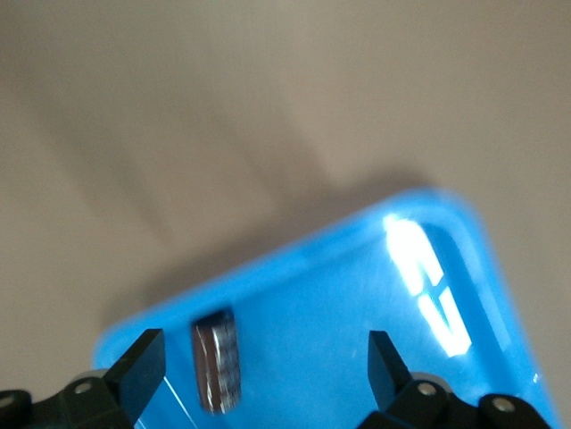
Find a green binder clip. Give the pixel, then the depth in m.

No green binder clip in view, so I can't say.

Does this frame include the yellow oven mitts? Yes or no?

no

